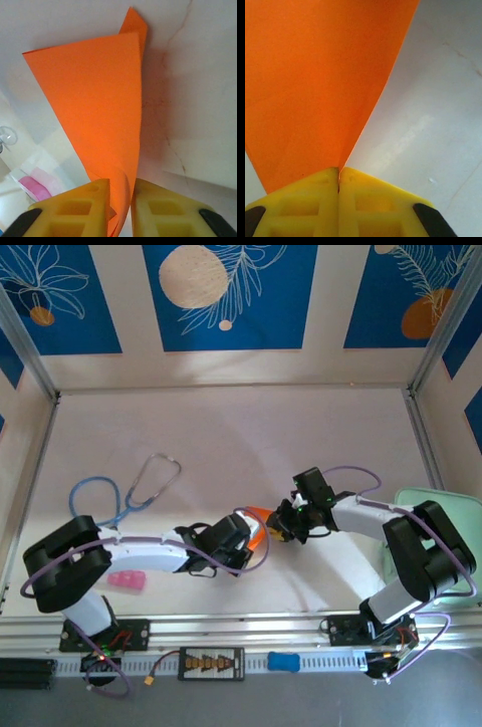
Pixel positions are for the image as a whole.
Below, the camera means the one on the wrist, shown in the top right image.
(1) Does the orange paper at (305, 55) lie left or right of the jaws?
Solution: Left!
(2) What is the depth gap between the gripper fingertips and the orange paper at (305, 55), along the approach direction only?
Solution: Approximately 33 mm.
